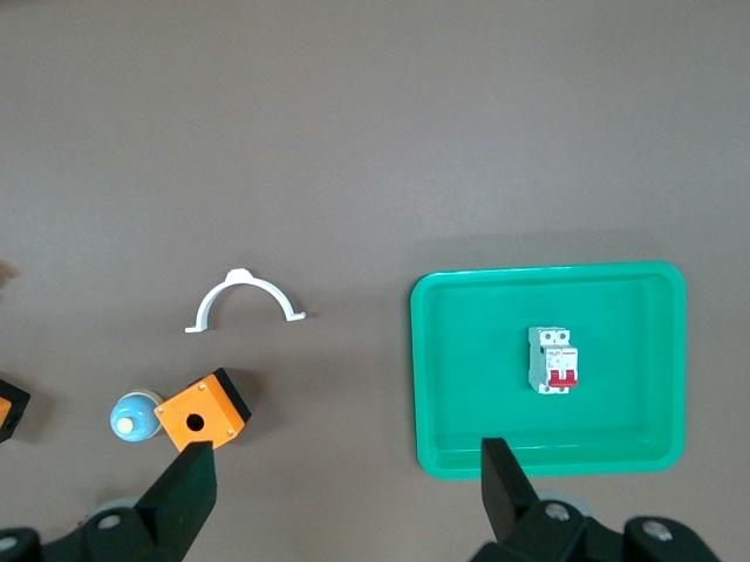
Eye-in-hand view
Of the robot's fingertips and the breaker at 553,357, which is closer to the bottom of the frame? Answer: The robot's fingertips are closer to the bottom edge than the breaker at 553,357.
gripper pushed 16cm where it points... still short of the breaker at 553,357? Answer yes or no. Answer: yes
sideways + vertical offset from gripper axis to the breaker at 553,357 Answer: Aligning the claw with the breaker at 553,357 in the gripper's frame takes 21.5cm right and 6.6cm down.
